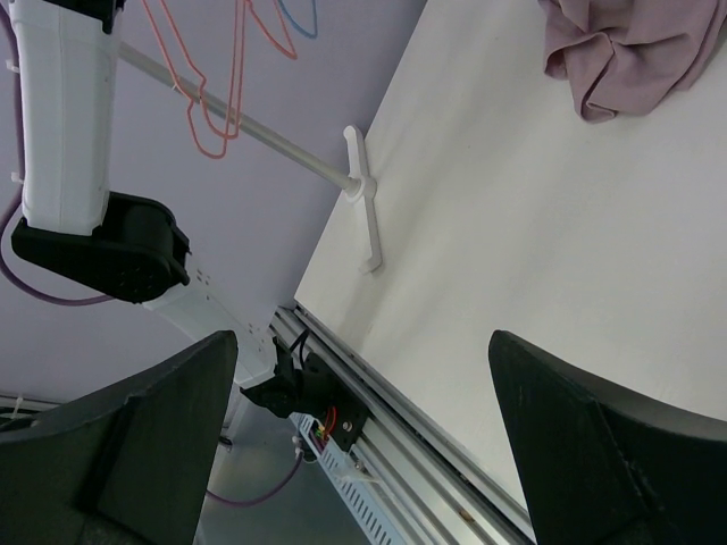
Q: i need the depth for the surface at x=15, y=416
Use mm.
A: Approx. 740 mm
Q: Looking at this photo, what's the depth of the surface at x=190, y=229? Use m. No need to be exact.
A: Approx. 0.82 m
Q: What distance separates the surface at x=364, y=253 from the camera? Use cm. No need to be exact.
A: Approx. 71 cm
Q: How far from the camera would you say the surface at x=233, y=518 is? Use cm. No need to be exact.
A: Approx. 81 cm
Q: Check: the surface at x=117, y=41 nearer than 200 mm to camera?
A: No
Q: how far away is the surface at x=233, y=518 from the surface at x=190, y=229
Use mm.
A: Approx. 538 mm
